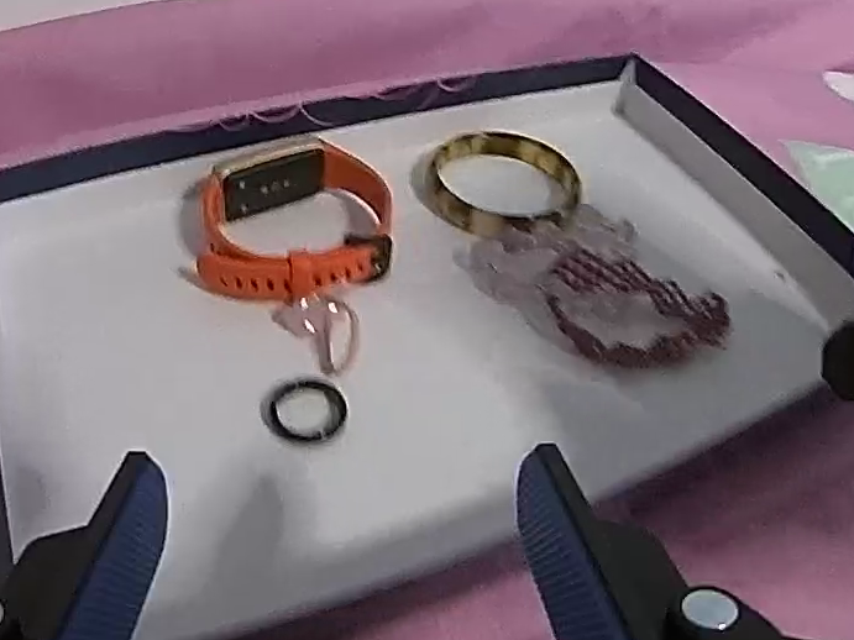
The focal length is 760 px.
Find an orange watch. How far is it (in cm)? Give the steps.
Position in the image: (303, 172)
Edge pixels: (206, 243), (391, 199)
Span in the image = sqrt((391 - 206)^2 + (243 - 199)^2) = 190 px
Real span: about 6.8 cm
Depth = focal length * real span / span in the image = 760 * 6.8 / 190 = 27.2 cm
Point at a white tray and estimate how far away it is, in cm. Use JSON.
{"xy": [103, 345], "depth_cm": 23.4}
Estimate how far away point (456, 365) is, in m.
0.23
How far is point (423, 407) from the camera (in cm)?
22.2
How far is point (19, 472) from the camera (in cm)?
19.7
